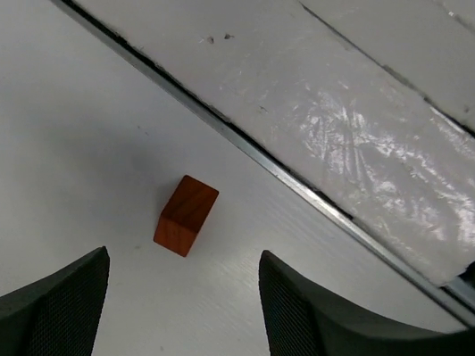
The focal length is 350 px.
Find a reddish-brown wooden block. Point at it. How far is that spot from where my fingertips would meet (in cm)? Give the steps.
Where the fingertips would meet: at (182, 257), depth ~ 14.9 cm
Reddish-brown wooden block: at (188, 207), depth ~ 25.0 cm
Ahead = object depth - fingertip depth = 25.0 - 14.9 = 10.1 cm
Right of the fingertips ~ 0.1 cm
Down from the fingertips ~ -2.4 cm
Distance = sqrt(ahead**2 + right**2 + down**2) = sqrt(10.1**2 + 0.1**2 + (-2.4)**2) = 10.4 cm
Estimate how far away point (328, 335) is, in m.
0.069
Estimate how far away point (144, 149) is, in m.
0.262
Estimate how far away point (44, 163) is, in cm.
27.3
